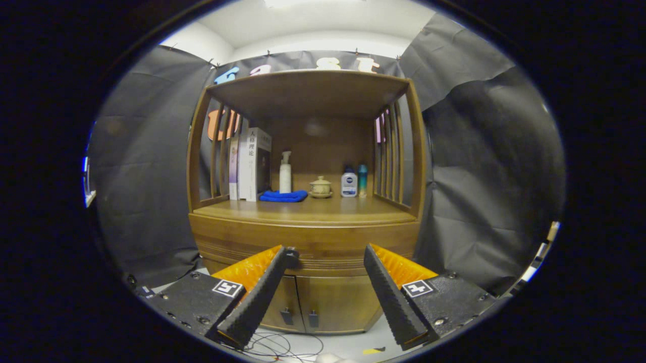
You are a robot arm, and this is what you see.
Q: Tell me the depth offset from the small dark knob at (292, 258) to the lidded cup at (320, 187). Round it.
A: 31 centimetres
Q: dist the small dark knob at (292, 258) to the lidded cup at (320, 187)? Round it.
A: 35 centimetres
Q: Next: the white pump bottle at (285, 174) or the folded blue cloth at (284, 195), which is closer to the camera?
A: the folded blue cloth
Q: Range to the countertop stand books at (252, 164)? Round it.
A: 47 centimetres
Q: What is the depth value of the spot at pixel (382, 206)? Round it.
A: 44 centimetres
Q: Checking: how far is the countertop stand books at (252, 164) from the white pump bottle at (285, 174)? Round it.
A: 16 centimetres
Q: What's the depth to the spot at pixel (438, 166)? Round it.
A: 80 centimetres
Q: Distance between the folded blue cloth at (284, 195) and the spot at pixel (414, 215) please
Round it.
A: 38 centimetres
